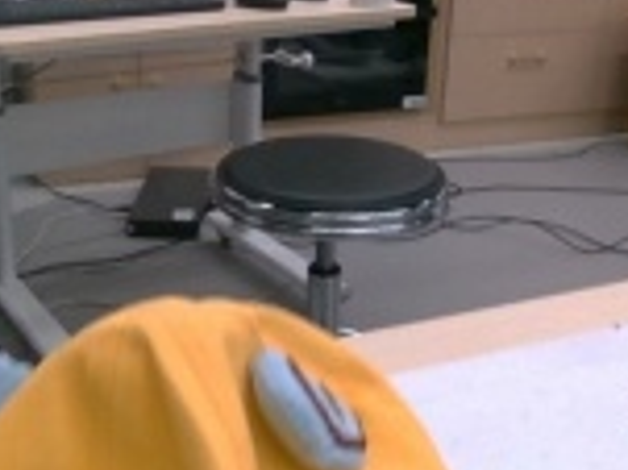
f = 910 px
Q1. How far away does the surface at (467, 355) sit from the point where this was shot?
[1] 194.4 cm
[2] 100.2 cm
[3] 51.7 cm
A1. 3

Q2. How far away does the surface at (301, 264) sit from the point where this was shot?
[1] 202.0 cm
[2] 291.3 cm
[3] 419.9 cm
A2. 1

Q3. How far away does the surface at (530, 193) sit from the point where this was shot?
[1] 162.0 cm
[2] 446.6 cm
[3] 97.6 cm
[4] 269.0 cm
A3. 4

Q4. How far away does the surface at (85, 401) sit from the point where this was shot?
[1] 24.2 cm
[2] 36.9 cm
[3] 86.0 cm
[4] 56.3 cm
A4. 1

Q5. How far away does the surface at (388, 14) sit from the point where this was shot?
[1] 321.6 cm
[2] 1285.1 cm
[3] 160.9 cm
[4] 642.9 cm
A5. 3

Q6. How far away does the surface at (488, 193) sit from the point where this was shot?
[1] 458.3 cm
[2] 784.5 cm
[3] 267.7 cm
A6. 3

